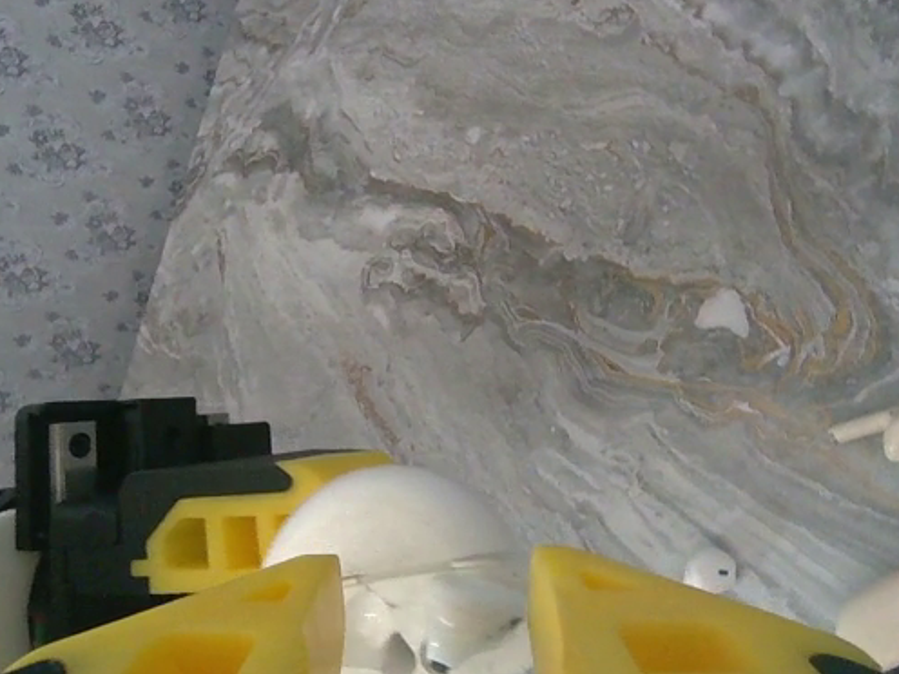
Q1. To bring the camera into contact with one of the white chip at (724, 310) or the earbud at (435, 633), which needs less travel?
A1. the earbud

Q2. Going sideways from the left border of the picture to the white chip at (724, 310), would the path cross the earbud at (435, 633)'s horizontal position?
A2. yes

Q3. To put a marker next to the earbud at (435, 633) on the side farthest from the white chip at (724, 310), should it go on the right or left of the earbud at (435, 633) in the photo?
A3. left

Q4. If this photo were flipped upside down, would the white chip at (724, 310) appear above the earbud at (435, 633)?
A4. no

